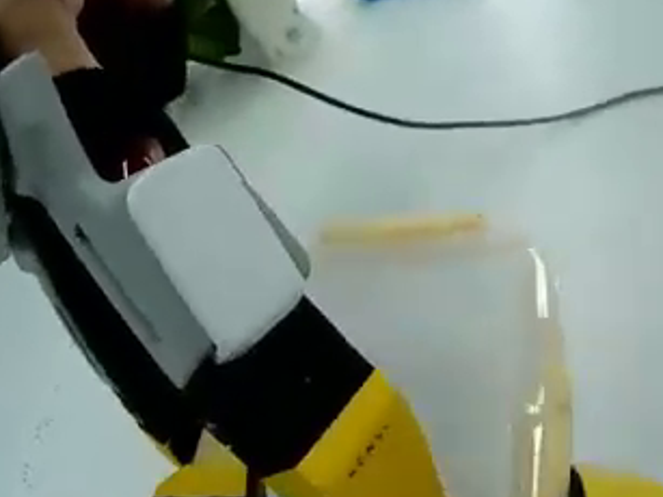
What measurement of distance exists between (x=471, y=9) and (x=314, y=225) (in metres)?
0.300

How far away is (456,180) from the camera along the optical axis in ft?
0.878

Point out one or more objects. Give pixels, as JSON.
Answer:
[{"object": "black cable", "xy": [571, 115]}, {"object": "clear plastic container", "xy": [428, 357]}]

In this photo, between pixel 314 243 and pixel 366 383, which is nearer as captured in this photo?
pixel 366 383

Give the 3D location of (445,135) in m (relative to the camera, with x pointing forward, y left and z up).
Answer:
(0.300, -0.077, 0.078)

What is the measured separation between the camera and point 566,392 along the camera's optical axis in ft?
0.538

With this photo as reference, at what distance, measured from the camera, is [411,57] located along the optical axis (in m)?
0.392

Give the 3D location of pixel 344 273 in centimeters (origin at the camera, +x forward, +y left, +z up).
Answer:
(26.3, -0.7, -1.4)

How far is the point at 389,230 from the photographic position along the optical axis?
0.267 metres

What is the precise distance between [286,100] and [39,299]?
36.0 cm

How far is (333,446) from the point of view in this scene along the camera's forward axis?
0.070 m

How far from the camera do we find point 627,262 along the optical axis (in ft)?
0.603

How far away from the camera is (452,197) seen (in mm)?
260

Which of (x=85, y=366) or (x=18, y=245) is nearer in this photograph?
(x=18, y=245)

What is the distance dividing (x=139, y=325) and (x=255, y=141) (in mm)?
364

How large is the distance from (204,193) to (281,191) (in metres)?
0.282

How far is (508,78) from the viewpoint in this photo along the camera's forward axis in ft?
1.021

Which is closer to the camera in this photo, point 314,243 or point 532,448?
point 532,448
